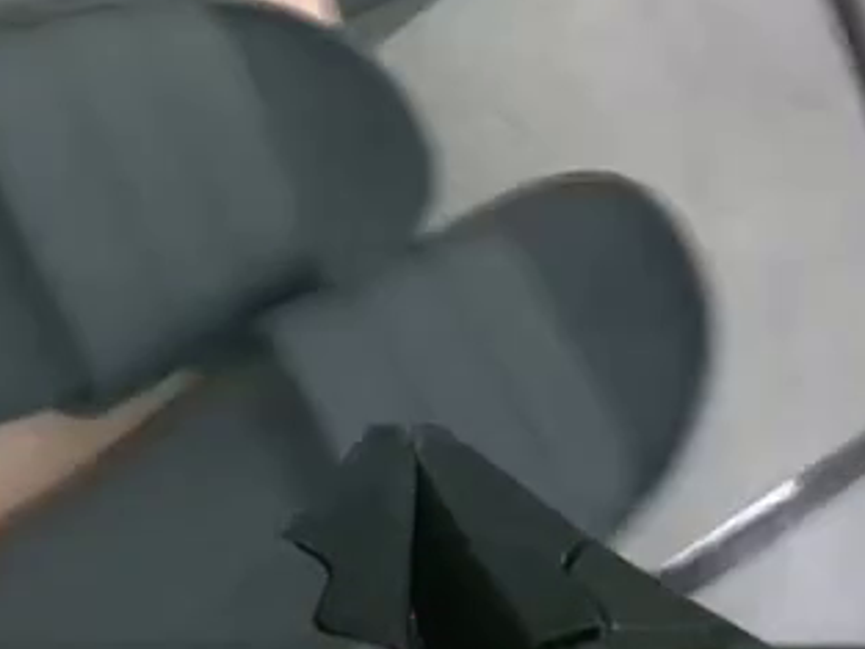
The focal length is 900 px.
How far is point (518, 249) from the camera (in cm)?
22.1
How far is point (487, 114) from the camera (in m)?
1.461
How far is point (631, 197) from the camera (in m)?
0.251
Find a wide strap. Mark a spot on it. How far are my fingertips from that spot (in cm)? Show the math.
Where the fingertips would meet: at (407, 455), depth ≈ 10.9 cm
Wide strap: at (111, 103), depth ≈ 19.6 cm
Ahead = object depth − fingertip depth = 19.6 − 10.9 = 8.7 cm
Right of the fingertips ≈ -5.6 cm
Down from the fingertips ≈ -6.2 cm
Total distance = √(ahead² + right² + down²) = √(8.7² + (-5.6)² + (-6.2)²) = 12.1 cm
